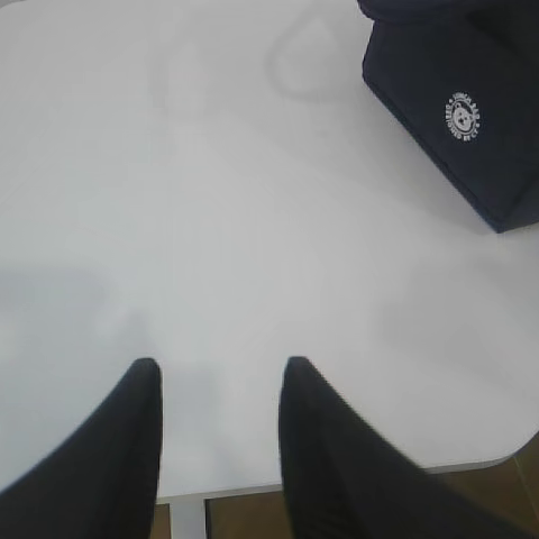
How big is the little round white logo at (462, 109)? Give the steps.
Actual size: about 3.5 cm
Edges: (462, 92), (462, 140)
Size in pixels = 140 - 92 = 48 px
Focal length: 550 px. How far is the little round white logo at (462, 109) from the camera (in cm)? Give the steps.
Distance from the camera = focal length * actual size / size in pixels = 550 * 3.5 / 48 = 40.1 cm
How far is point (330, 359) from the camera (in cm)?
36.8
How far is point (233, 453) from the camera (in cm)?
34.0
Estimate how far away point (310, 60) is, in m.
0.57
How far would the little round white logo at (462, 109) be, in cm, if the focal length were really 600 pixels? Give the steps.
Distance from the camera = focal length * actual size / size in pixels = 600 * 3.5 / 48 = 43.8 cm
